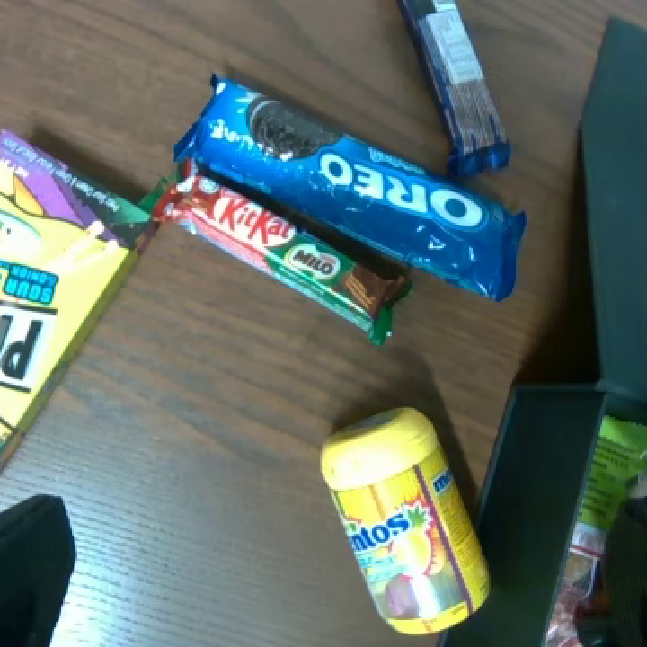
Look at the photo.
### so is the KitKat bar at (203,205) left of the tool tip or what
yes

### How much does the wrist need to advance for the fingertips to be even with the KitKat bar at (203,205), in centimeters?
21.0

